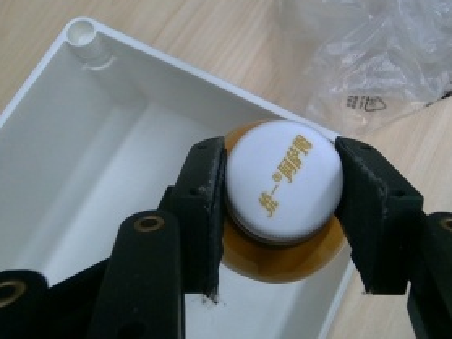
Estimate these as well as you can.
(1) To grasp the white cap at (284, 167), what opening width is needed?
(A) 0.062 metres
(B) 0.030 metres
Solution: B
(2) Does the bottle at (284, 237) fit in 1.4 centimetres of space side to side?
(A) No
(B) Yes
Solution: A
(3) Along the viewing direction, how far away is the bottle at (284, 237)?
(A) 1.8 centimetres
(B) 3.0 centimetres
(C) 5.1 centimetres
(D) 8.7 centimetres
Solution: D
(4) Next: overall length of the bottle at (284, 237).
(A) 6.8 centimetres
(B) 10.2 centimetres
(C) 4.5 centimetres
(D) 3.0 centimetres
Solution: C
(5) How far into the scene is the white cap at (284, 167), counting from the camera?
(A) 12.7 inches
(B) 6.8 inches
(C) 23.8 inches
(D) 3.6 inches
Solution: D
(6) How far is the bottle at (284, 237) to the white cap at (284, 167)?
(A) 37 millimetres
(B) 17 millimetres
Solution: B
